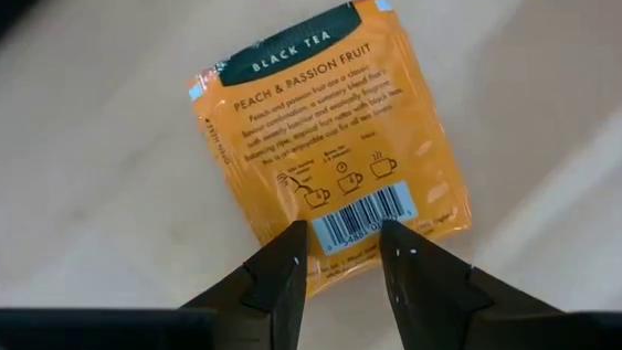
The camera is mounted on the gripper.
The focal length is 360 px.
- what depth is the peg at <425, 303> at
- No peg in this image
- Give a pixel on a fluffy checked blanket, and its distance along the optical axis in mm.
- No fluffy checked blanket in view
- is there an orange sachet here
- Yep
